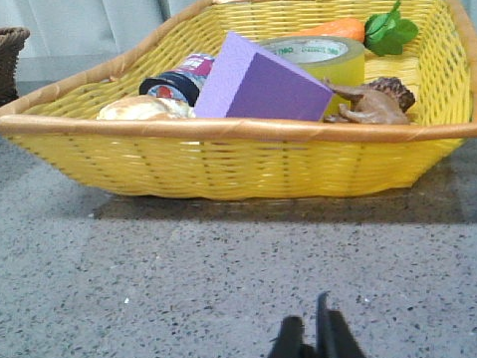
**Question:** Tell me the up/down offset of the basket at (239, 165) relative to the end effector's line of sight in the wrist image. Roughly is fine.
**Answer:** 2 millimetres up.

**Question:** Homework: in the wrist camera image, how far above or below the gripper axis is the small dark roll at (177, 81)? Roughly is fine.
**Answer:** 35 millimetres up.

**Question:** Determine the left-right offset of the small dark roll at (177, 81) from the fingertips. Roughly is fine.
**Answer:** 106 millimetres left.

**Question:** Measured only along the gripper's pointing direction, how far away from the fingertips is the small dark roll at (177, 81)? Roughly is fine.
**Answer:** Approximately 306 millimetres.

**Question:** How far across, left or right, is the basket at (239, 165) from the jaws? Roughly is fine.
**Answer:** 41 millimetres left.

